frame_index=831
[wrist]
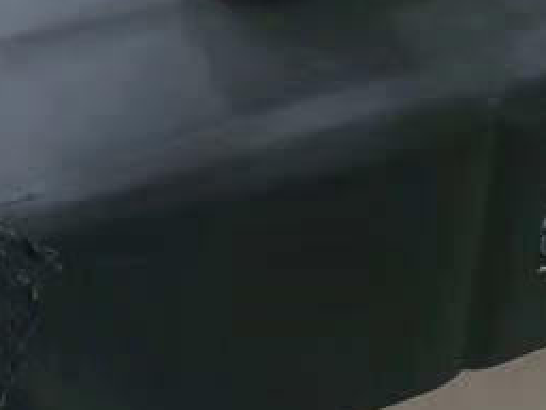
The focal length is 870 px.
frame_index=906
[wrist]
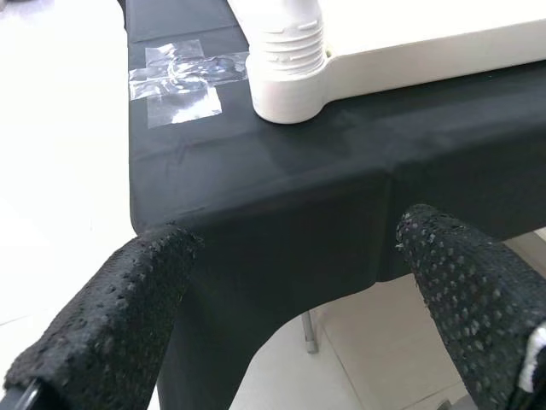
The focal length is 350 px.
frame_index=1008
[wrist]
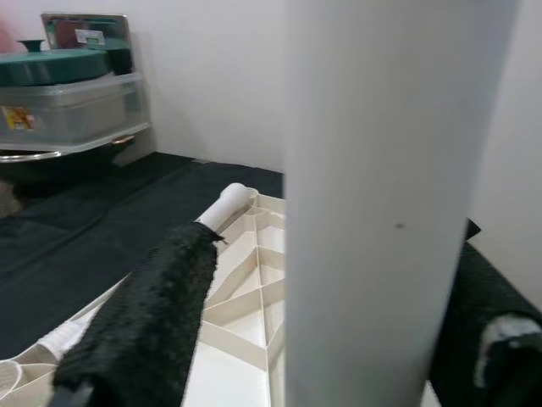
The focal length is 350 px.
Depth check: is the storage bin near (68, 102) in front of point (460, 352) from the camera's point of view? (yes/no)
No

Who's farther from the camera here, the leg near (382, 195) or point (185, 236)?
Probably point (185, 236).

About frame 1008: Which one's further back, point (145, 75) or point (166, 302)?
It would be point (145, 75).

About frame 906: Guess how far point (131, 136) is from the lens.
Roughly 27.6 centimetres from the viewpoint.

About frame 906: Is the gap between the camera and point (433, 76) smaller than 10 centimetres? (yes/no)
No

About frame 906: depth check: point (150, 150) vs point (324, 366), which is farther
It's point (324, 366).

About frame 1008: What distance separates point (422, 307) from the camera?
Approximately 6.2 centimetres.

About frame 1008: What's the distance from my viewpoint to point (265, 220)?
Depth: 57.5 centimetres.

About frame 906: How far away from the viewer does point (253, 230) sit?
24.3 centimetres, roughly.

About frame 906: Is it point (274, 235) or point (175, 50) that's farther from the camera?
Point (175, 50) is the farther one.

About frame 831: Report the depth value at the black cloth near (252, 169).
Roughly 24.8 centimetres.

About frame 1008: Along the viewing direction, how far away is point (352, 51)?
4.9 centimetres from the camera.

